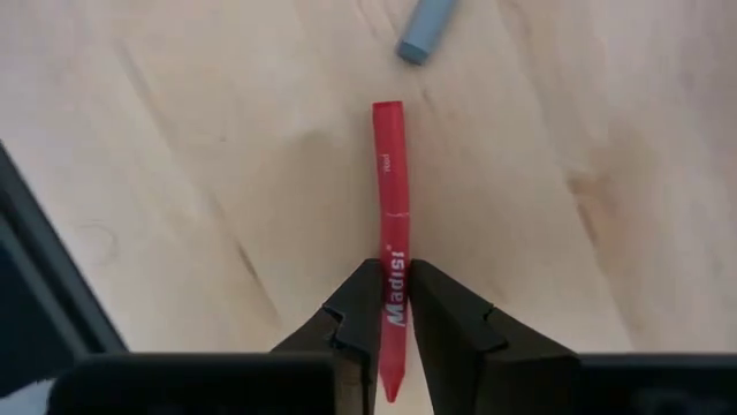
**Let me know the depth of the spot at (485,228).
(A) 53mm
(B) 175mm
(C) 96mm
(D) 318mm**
C

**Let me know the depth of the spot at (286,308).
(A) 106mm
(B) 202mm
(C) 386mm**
A

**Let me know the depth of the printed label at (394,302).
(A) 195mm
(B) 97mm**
B

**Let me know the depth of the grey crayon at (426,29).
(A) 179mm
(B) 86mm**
B

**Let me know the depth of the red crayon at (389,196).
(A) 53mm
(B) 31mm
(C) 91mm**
C

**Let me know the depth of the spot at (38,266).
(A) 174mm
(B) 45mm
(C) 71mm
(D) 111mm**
D

